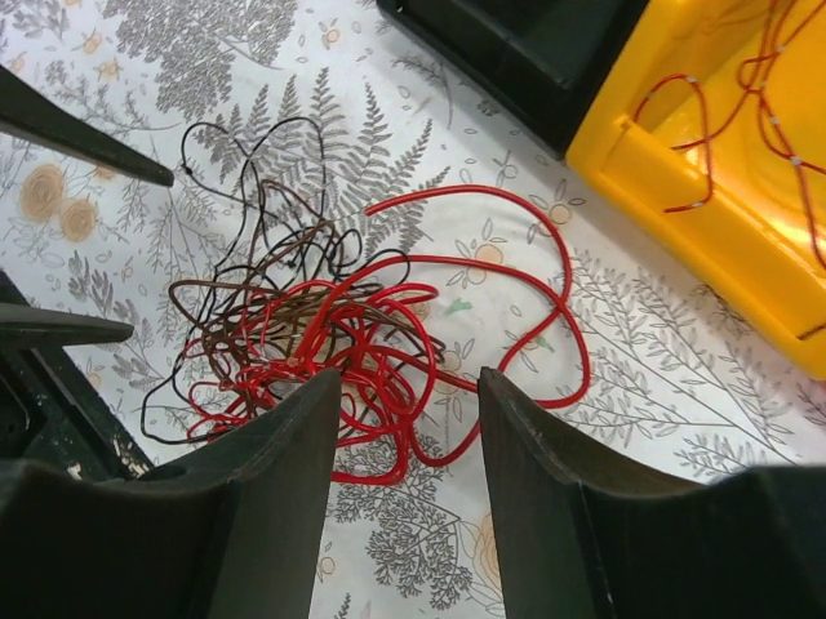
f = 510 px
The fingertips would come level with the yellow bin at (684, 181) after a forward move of 2.5 in.
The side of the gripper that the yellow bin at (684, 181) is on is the right.
